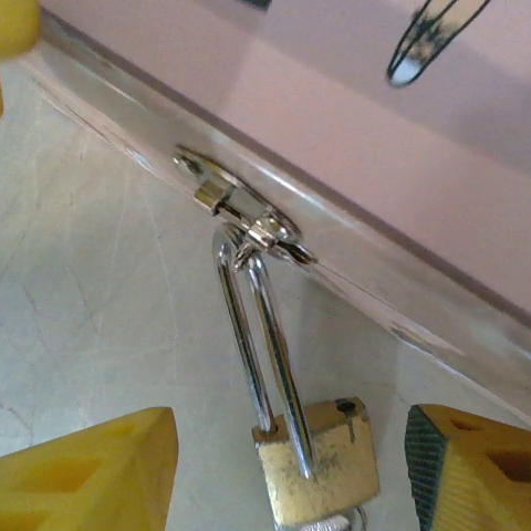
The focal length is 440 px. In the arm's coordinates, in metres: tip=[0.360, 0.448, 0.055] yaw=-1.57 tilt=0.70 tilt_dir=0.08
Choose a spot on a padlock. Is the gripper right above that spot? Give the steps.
Padlock: pixel (319, 470)
Spot straight below the gripper: (296, 423)
Offset right in the picture ≈ 0.006 m
Offset up in the picture ≈ -0.012 m
Picture right, in the arm's axes = (cos(yaw), sin(yaw)) = (cos(-1.57), sin(-1.57)) = (0.001, -1.000)
Picture up, in the arm's axes = (-sin(yaw), cos(yaw)) = (1.000, 0.001)
Move = offset right * picture right + offset up * picture up = 0.006 * (0.001, -1.000) + (-0.012) * (1.000, 0.001) = (-0.012, -0.006) m
Goal = tip + move = (0.360, 0.448) + (-0.012, -0.006) = (0.348, 0.442) m
Distance to move = sqrt((-0.012)^2 + (-0.006)^2) = 0.013 m
Lined up (within 0.02 m)? 0.013 < 0.02, so yes
